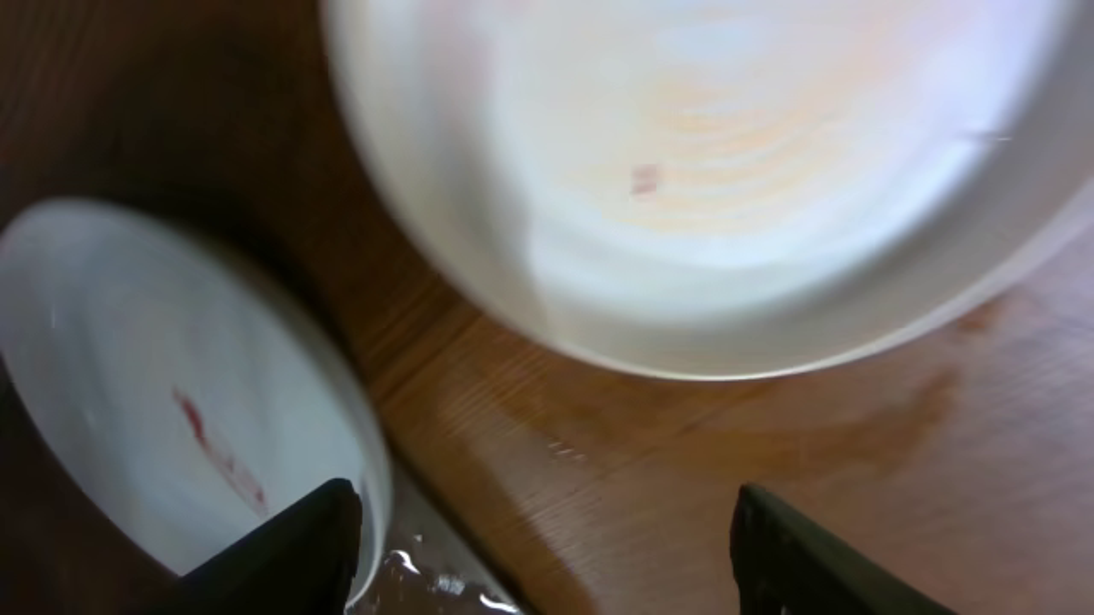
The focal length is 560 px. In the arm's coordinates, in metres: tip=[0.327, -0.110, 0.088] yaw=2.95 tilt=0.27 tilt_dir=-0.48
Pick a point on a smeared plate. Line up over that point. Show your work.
Smeared plate: at (173, 429)
Where the gripper would land: (615, 323)
Gap right in the image ~ -0.189 m
Gap up in the image ~ -0.068 m
Image right, in the arm's axes = (cos(yaw), sin(yaw)) = (cos(2.95), sin(2.95)) = (-0.982, 0.190)
Image up, in the arm's axes = (-sin(yaw), cos(yaw)) = (-0.190, -0.982)
Move = gap right * image right + gap up * image up = -0.189 * (-0.982, 0.190) + (-0.068) * (-0.190, -0.982) = (0.199, 0.031) m
Target = tip + move = (0.327, -0.110) + (0.199, 0.031) = (0.526, -0.079) m
Distance to move = sqrt(0.199**2 + 0.031**2) = 0.201 m
Lined up before moving (within 0.02 m)? 0.201 >= 0.02, so no
